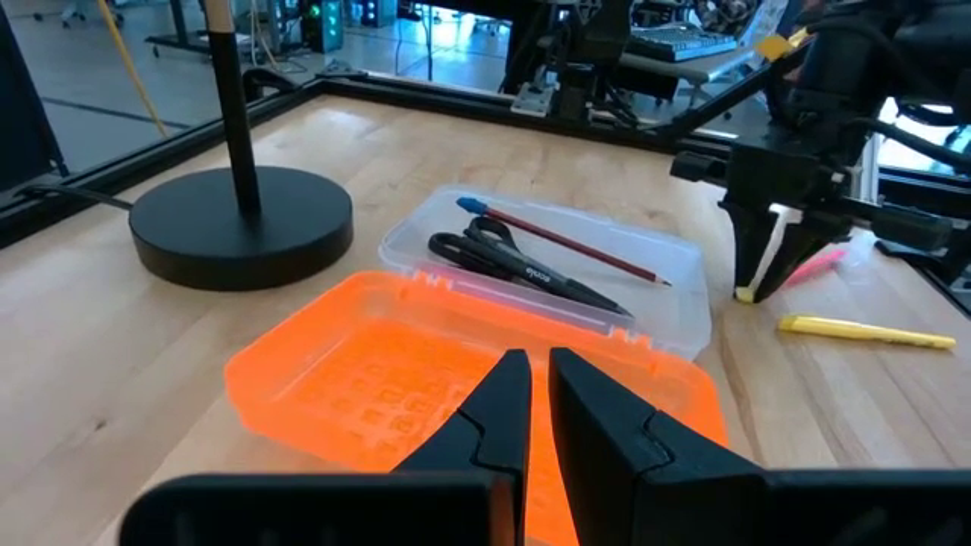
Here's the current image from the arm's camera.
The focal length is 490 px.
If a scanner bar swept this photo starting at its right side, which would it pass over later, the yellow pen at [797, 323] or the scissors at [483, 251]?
the scissors

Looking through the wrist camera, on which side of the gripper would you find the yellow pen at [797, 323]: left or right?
right

